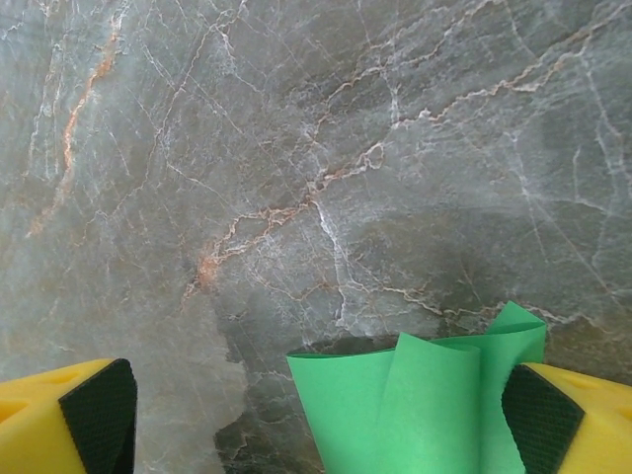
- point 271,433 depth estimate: 0.15 m
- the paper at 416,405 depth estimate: 0.10 m
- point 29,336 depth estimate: 0.30 m
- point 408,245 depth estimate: 0.10 m
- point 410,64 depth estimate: 0.09 m
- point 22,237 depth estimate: 0.26 m
